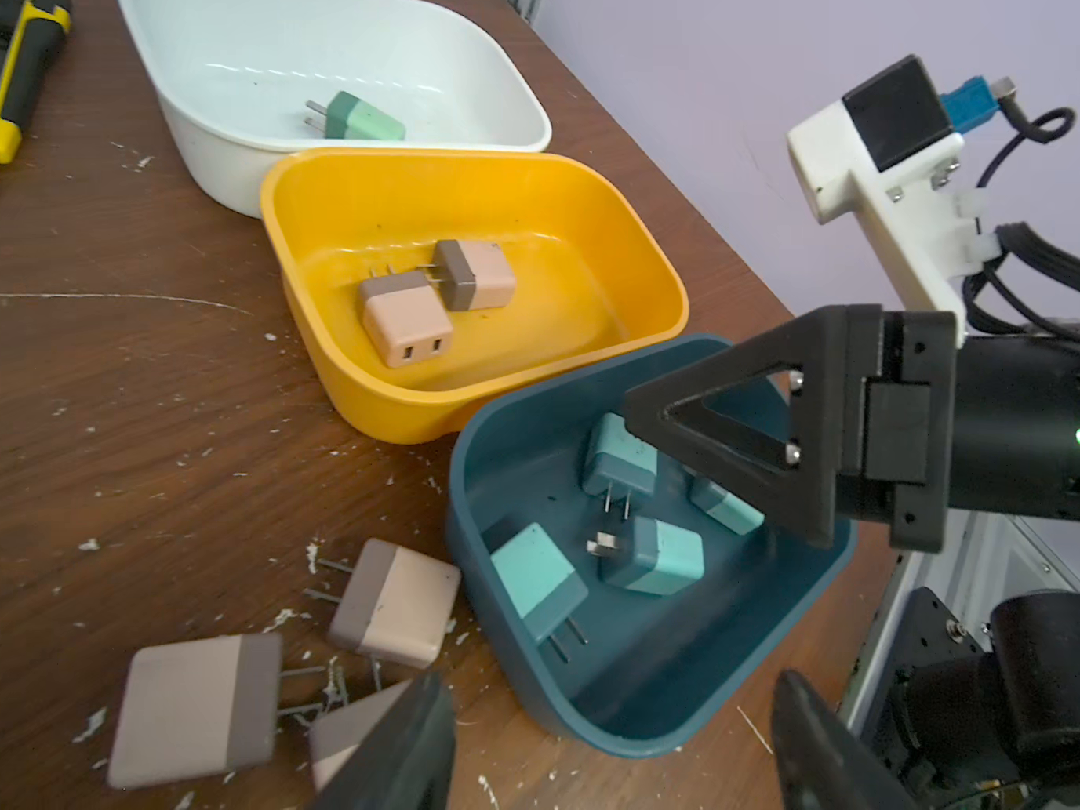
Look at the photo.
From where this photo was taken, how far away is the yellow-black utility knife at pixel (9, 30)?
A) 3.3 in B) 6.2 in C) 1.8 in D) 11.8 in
D
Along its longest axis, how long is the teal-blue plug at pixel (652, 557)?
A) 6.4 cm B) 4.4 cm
A
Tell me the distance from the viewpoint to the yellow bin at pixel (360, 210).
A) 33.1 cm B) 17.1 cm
A
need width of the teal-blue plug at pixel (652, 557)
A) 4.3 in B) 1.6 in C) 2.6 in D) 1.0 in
B
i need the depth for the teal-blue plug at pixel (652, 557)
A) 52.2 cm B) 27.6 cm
B
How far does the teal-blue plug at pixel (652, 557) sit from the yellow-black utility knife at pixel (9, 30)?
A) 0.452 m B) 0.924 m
A
